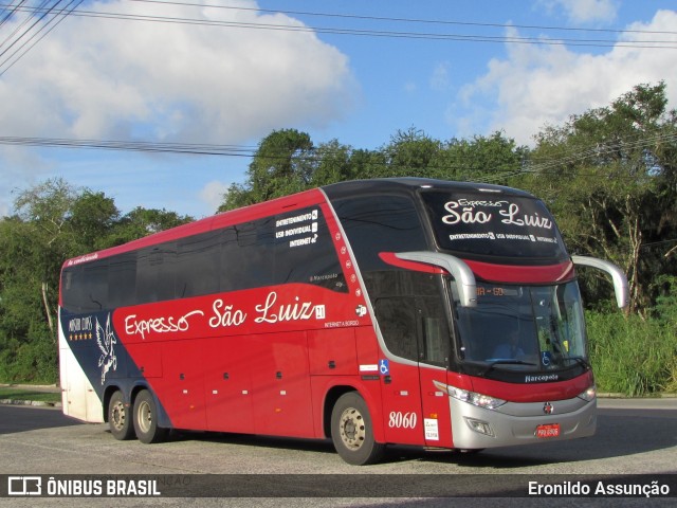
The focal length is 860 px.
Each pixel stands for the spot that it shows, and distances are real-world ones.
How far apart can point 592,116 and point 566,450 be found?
2948cm

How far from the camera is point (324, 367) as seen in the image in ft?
41.0

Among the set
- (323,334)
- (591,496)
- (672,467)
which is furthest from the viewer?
(323,334)

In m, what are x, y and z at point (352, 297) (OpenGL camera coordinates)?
(0.20, -0.62, -11.99)

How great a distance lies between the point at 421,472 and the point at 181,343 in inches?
252

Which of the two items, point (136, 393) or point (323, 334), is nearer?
point (323, 334)

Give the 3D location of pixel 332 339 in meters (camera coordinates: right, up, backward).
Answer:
(-0.08, -1.23, -12.34)

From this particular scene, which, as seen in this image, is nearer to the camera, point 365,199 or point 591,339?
point 365,199

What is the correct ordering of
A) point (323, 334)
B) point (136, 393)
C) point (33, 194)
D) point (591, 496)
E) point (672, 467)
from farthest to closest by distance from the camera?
point (33, 194) → point (136, 393) → point (323, 334) → point (672, 467) → point (591, 496)

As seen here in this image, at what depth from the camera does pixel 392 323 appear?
11.4 meters

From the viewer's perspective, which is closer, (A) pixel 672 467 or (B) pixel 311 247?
(A) pixel 672 467

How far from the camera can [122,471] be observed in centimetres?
1241

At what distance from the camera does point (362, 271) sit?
11.9 meters

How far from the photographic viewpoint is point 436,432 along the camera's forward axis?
10.8 metres

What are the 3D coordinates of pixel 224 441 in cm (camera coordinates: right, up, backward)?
(-223, -369, -1681)

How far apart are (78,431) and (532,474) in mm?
12610

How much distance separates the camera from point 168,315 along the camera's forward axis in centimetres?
1638

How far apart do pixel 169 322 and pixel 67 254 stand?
37.1m

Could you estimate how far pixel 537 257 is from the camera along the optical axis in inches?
459

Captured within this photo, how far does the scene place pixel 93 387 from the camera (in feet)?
61.7

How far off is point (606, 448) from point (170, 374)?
26.5ft

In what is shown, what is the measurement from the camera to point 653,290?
4031 centimetres

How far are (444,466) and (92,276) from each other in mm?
10550
